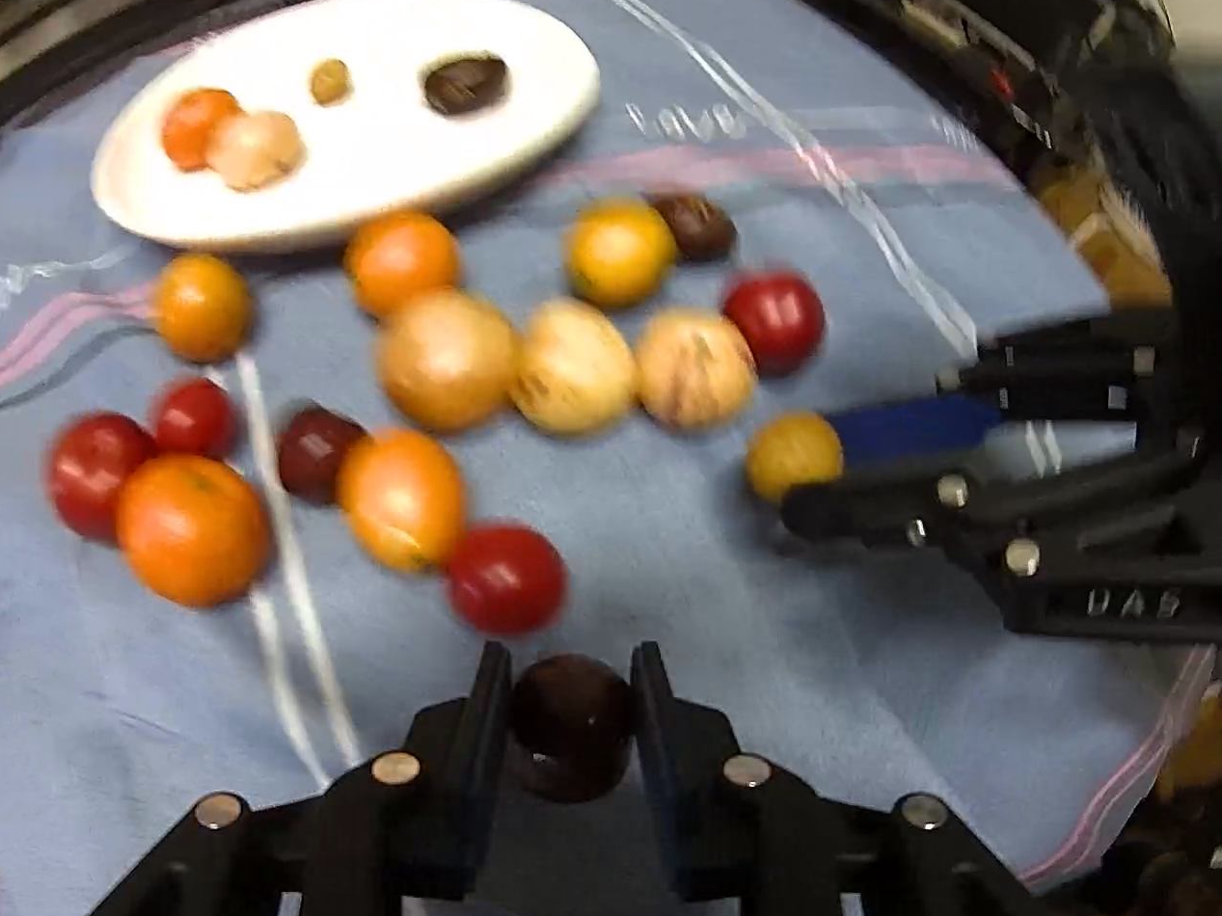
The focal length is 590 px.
**Question:** What's the camera's distance to the red tomato?
[A] 2.7 in
[B] 5.8 in
**Answer:** B

**Question:** Teleop here, how wide is the red tomato so I can set the jaws?
[A] 0.8 in
[B] 1.8 in
[C] 1.2 in
**Answer:** C

**Question:** Estimate the distance from the camera to the dark maroon fruit.
[A] 9.0 in
[B] 4.4 in
**Answer:** B

